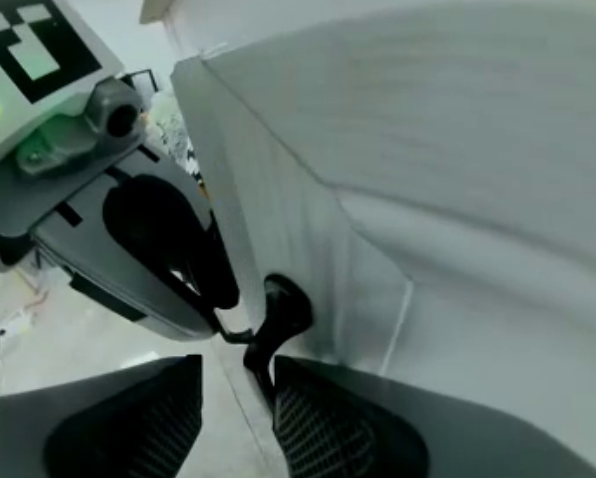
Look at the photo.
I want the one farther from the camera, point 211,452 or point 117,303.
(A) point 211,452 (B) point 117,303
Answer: (A) point 211,452
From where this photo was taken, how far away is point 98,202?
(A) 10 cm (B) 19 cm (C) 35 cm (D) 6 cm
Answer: (A) 10 cm
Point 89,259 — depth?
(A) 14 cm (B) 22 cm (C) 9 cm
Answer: (C) 9 cm
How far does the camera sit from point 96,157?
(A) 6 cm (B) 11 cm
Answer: (B) 11 cm
